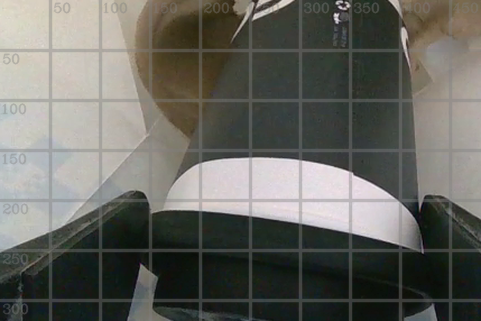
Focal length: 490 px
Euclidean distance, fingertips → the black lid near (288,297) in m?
about 0.041 metres
